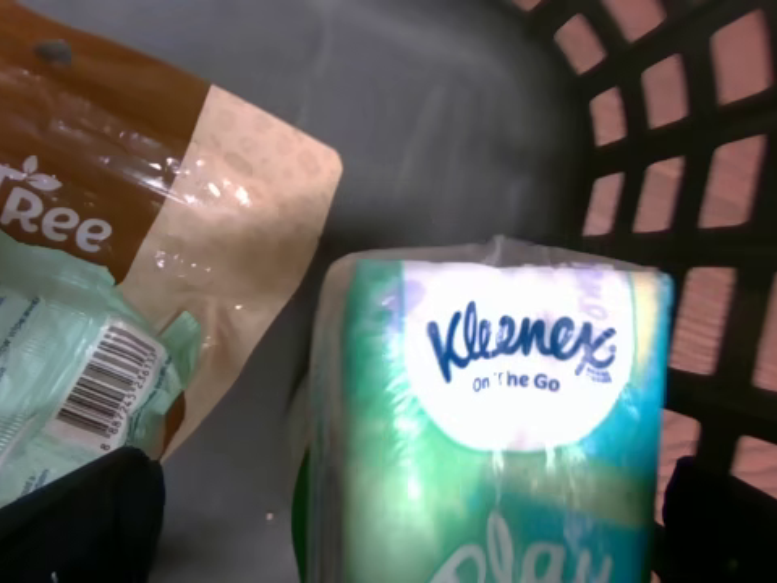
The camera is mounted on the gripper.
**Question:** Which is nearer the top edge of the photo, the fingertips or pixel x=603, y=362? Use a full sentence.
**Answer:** Pixel x=603, y=362 is closer to the top edge than the fingertips.

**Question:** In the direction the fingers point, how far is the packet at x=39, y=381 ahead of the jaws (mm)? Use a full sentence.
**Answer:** The forward distance from the fingertips along the gripper's pointing direction to the packet at x=39, y=381 is 24 mm.

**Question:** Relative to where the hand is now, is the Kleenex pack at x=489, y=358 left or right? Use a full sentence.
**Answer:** With respect to the fingers, the Kleenex pack at x=489, y=358 is located on the right.

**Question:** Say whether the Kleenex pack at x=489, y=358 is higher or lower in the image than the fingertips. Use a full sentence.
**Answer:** In the image, the Kleenex pack at x=489, y=358 appears higher than the fingertips.

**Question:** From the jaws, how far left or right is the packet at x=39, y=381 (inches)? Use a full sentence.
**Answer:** Seen from the wrist camera, the packet at x=39, y=381 is offset from the fingertips by 3.2 in to the left.

